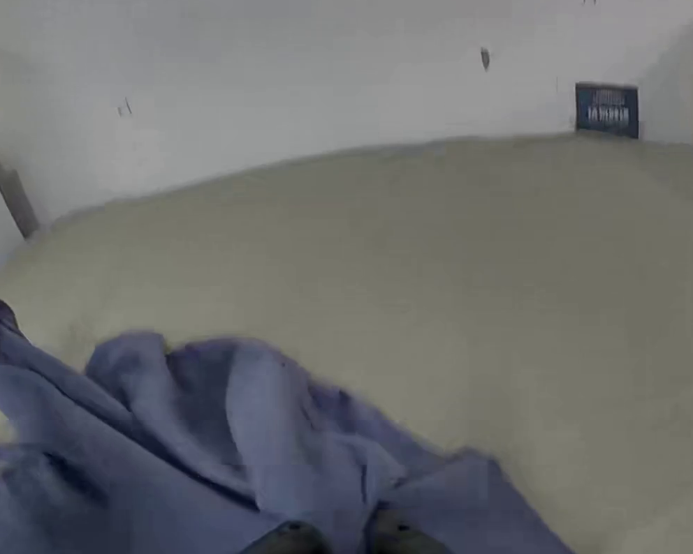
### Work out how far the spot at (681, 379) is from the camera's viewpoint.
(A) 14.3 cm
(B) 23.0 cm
B

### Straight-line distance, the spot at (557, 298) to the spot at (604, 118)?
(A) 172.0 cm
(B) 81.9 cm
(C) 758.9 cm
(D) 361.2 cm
B

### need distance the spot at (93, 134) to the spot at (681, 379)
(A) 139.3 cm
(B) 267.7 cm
A

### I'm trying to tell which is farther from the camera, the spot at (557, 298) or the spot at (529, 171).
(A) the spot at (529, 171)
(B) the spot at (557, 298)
A

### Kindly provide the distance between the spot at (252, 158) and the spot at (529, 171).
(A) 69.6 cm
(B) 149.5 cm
A

